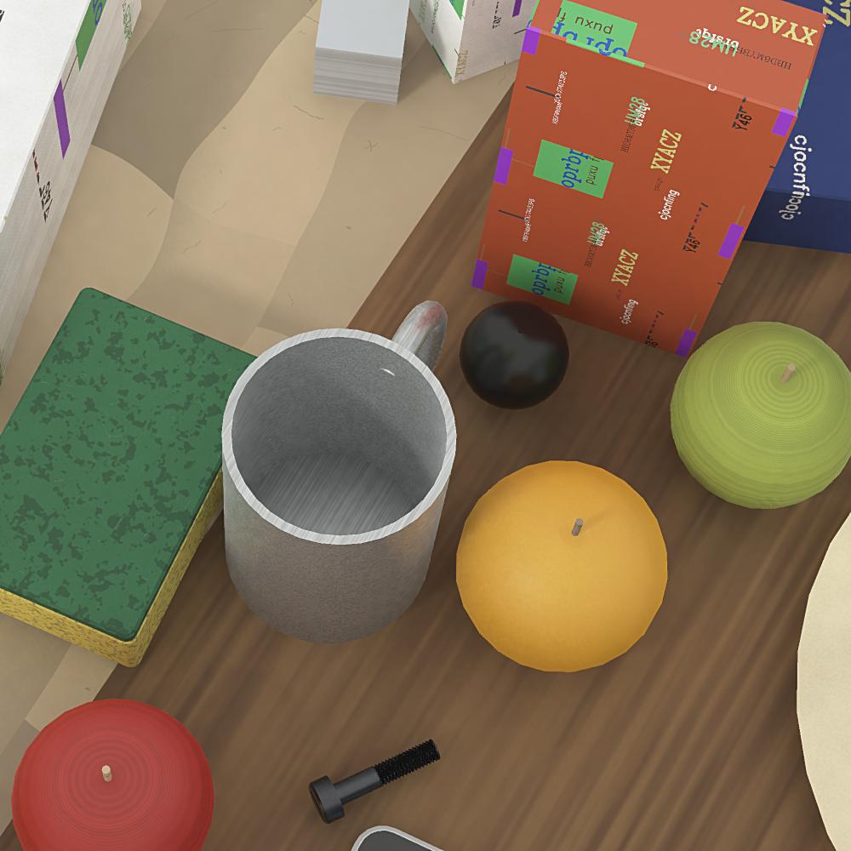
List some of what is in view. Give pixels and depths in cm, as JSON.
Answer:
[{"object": "block", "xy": [360, 49], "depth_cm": 79.9}, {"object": "ball", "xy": [514, 355], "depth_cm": 74.8}]

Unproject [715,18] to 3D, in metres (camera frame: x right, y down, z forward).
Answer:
(0.089, -0.124, 0.646)

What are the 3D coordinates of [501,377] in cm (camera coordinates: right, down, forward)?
(2.7, -1.7, 75.0)

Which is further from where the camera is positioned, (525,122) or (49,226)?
(49,226)

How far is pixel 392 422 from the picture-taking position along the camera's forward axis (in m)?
0.722

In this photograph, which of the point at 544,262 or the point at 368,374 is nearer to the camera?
the point at 368,374

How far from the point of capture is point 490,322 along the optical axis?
754 mm

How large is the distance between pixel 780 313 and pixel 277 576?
9.29 inches

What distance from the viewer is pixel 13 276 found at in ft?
2.441

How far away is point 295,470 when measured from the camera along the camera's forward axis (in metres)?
0.760

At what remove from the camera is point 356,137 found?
0.822m

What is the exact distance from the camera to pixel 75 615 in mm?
700

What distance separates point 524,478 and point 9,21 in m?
0.243

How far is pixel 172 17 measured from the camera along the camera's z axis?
0.837 m

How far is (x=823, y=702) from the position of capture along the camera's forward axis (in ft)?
2.399

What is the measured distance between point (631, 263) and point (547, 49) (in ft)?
0.391

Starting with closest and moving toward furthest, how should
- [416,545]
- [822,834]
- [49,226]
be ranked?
[416,545] → [822,834] → [49,226]

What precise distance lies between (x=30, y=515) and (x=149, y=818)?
0.385 feet
